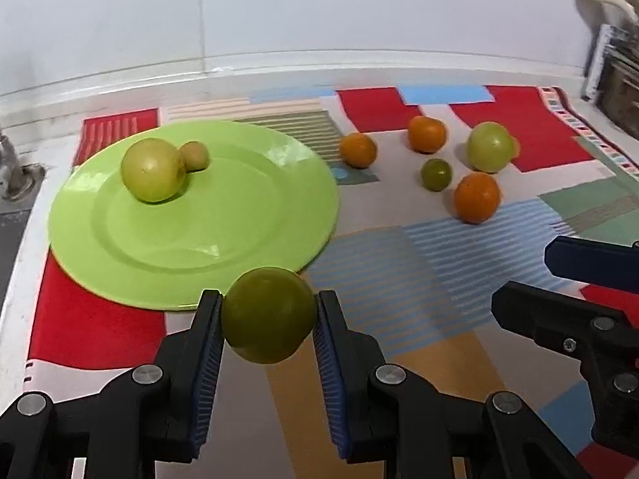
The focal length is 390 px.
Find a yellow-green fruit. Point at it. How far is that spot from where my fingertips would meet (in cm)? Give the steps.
Where the fingertips would meet: pixel (266, 303), depth ≈ 13.1 cm
Yellow-green fruit: pixel (153, 172), depth ≈ 27.8 cm
Forward = object depth - fingertip depth = 27.8 - 13.1 = 14.7 cm
Right of the fingertips ≈ -8.3 cm
Down from the fingertips ≈ -5.6 cm
Total distance = sqrt(forward^2 + right^2 + down^2) = sqrt(14.7^2 + (-8.3)^2 + (-5.6)^2) = 17.8 cm
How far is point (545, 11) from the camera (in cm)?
46.7
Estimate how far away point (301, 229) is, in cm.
26.5
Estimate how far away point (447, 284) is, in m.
0.239
